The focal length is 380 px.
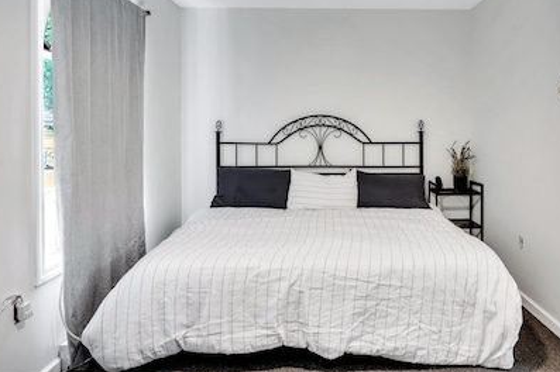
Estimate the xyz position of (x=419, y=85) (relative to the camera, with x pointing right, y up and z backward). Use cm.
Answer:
(140, 101, -349)

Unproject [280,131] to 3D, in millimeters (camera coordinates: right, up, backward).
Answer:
(24, 553, -3755)

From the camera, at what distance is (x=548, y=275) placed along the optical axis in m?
2.33

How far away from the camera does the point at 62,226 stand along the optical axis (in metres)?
2.17

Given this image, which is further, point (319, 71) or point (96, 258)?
point (319, 71)

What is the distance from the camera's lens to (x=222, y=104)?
3.80m

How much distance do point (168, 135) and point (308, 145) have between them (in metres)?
1.29

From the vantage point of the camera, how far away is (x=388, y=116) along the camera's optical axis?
11.7ft

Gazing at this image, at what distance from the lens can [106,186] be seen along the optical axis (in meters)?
2.50

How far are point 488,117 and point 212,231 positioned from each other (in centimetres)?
251

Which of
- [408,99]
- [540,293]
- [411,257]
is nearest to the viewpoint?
[411,257]

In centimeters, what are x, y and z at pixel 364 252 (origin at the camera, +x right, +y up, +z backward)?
(49, -37, -211)

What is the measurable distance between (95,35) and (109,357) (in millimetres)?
1750

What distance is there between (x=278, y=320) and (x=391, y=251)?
27.8 inches

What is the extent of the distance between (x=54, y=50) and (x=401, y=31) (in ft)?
9.28

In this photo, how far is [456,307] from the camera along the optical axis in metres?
1.93

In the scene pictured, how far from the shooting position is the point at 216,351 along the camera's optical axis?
2133 mm

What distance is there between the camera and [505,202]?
2.90m

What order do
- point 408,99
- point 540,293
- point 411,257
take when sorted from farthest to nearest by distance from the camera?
point 408,99 > point 540,293 > point 411,257

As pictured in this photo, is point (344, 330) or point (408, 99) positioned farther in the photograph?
point (408, 99)

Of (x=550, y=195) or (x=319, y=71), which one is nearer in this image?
(x=550, y=195)

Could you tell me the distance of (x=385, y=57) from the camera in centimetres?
349

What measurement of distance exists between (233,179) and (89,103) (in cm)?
140
